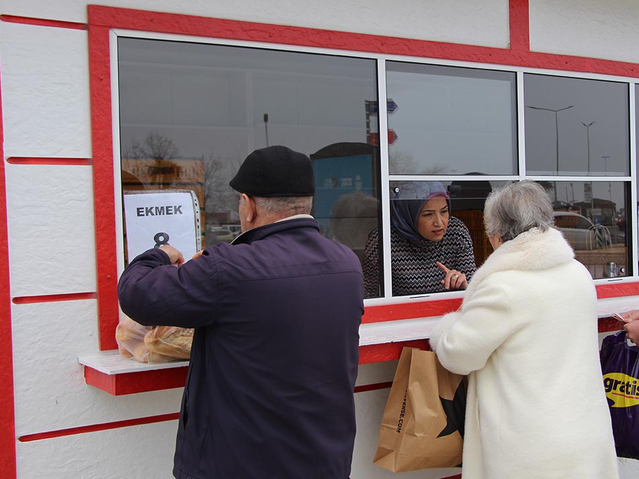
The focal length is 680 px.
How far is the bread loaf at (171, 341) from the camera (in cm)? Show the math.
Endpoints: (143, 339), (192, 344)
Physical size ≈ 17.6 cm
Size in the image = sqrt((192 - 143)^2 + (344 - 339)^2) = 49 px
Depth = focal length * physical size / size in the image = 680 * 17.6 / 49 = 244.2 cm
